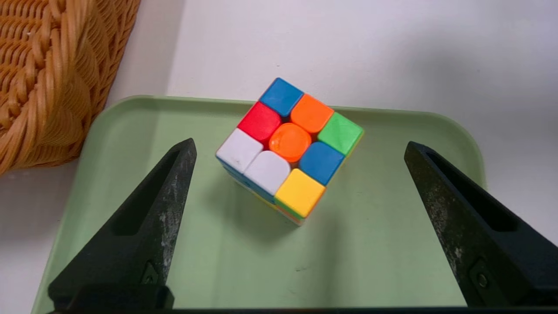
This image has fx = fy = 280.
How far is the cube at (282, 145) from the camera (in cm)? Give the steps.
True span ≈ 5.5 cm
Endpoints: (242, 118), (332, 178)
Span in pixels = sqrt((332 - 242)^2 + (178 - 118)^2) = 108 px
Distance = focal length * true span / span in pixels = 280 * 5.5 / 108 = 14.3 cm
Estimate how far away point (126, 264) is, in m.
0.065
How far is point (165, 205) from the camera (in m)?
0.086
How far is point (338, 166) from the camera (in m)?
0.138
